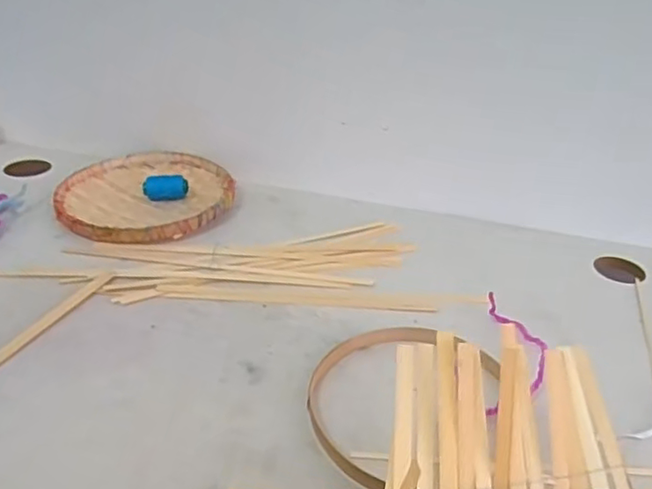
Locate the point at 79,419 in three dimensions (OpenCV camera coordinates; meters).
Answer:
(-0.186, 0.133, 0.460)

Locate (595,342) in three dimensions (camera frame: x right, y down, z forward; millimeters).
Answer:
(267, 97, 569)

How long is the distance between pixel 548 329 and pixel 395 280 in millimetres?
169

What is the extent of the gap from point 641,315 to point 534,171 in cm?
68.8

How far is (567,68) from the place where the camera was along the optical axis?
117.0cm

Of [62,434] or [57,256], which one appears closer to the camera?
[62,434]

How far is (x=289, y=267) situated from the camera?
0.657 m

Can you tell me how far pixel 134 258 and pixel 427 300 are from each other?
326mm

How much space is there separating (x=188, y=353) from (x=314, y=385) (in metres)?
0.118

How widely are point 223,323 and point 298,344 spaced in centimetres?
7.8

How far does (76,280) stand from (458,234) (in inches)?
17.78

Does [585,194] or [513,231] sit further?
[585,194]

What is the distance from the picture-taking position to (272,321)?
57.8cm

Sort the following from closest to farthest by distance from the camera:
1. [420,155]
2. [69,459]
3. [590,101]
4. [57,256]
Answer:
[69,459] < [57,256] < [420,155] < [590,101]

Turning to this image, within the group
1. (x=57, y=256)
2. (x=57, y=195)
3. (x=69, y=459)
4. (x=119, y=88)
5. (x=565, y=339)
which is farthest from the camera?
(x=119, y=88)

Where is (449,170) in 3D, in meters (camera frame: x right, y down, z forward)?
(0.251, -0.151, 1.184)

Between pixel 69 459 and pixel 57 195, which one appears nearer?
pixel 69 459

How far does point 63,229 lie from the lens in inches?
28.03

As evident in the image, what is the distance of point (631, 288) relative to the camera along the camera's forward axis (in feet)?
2.140

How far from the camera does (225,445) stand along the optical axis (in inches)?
17.68

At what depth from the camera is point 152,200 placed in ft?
2.566

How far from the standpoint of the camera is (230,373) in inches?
20.23

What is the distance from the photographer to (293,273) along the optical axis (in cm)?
64.7
